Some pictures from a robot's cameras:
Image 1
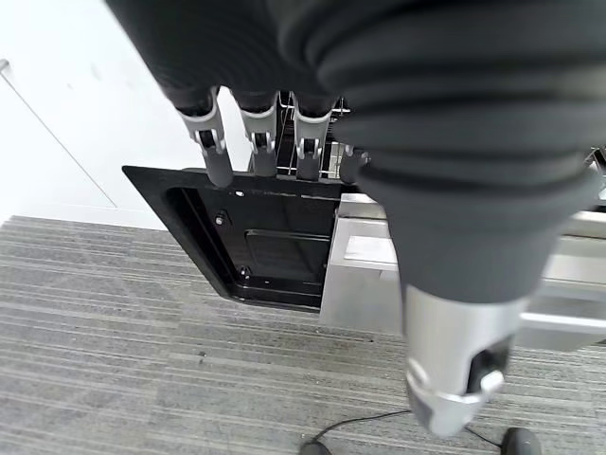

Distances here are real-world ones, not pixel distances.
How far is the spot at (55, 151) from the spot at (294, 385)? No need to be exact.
74cm
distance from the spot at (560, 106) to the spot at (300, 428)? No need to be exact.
72cm
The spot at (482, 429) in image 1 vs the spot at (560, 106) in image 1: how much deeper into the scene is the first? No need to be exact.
58cm
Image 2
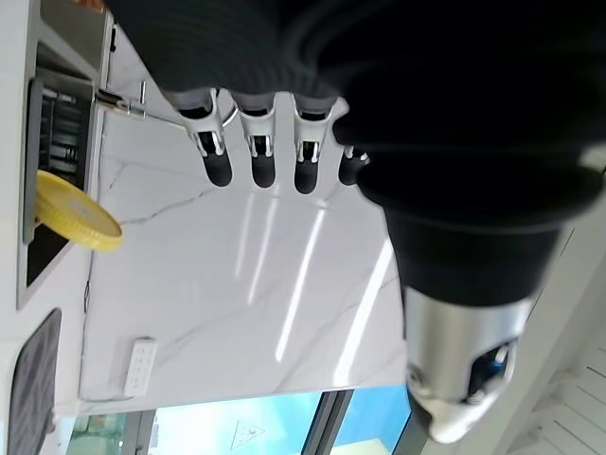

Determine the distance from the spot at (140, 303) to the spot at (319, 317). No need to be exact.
64cm
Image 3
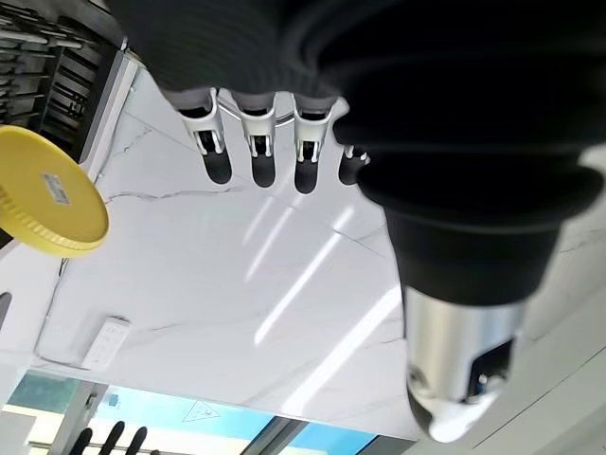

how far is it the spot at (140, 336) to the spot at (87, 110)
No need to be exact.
71cm
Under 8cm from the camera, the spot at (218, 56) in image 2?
Yes
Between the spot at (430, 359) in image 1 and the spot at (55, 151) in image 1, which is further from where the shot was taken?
The spot at (55, 151) in image 1
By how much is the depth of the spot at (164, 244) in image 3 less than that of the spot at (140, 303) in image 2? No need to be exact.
13cm
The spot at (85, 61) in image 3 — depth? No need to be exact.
46cm
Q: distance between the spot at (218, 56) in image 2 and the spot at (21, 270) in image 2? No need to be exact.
50cm
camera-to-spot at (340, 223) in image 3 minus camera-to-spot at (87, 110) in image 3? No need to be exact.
38cm
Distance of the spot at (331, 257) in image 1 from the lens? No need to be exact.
25cm
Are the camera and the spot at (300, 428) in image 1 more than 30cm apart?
Yes
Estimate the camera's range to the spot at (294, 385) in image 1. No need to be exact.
67cm
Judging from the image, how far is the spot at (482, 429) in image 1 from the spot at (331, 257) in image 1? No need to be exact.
64cm
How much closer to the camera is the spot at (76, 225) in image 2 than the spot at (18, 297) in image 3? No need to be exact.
8cm
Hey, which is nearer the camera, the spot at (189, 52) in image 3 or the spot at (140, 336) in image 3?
The spot at (189, 52) in image 3
